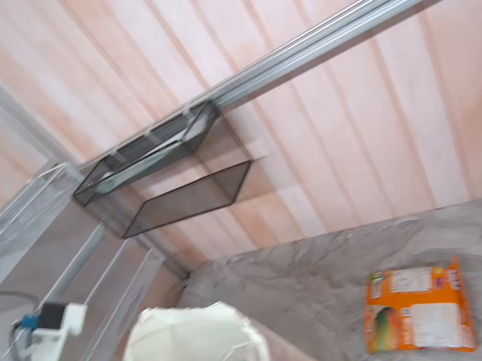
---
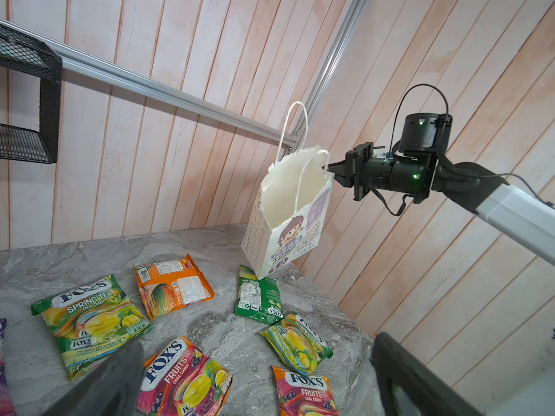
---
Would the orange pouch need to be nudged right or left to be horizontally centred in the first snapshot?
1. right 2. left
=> 2
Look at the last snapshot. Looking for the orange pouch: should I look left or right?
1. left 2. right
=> 1
